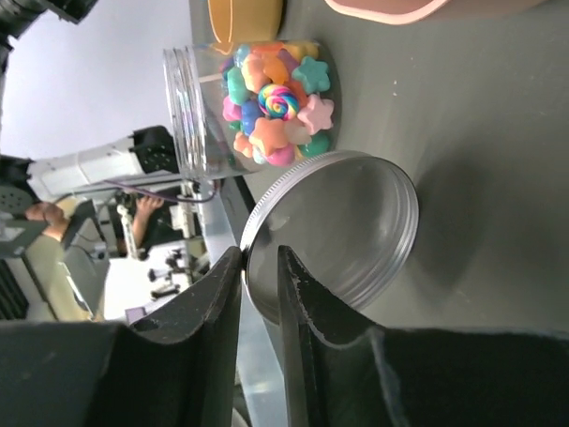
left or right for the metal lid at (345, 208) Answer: right
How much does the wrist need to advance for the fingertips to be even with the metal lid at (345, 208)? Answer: 1.8 centimetres
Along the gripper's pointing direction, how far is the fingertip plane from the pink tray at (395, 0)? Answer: 5.3 centimetres
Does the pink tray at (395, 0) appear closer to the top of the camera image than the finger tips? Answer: yes
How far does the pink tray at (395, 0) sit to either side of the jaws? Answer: 4.7 centimetres to the right
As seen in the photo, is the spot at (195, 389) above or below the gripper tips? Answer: below
